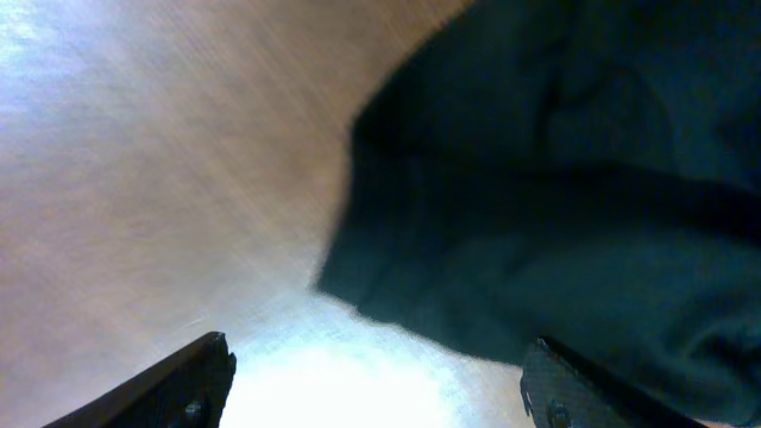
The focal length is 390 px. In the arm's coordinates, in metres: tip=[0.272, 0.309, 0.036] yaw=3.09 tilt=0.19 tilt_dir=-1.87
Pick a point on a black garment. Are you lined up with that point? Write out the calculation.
Black garment: pixel (553, 219)
Spot straight below the gripper: (371, 279)
Error right in the image: about 0.062 m
Error up in the image: about 0.022 m
Image right, in the arm's axes = (cos(yaw), sin(yaw)) = (cos(3.09), sin(3.09)) = (-0.999, 0.052)
Image up, in the arm's axes = (-sin(yaw), cos(yaw)) = (-0.052, -0.999)
Move = error right * image right + error up * image up = 0.062 * (-0.999, 0.052) + 0.022 * (-0.052, -0.999) = (-0.063, -0.019) m
New position = tip + move = (0.272, 0.309) + (-0.063, -0.019) = (0.209, 0.290) m
Distance to move = sqrt((-0.063)^2 + (-0.019)^2) = 0.066 m
Lined up (within 0.02 m)? 0.066 >= 0.02, so no
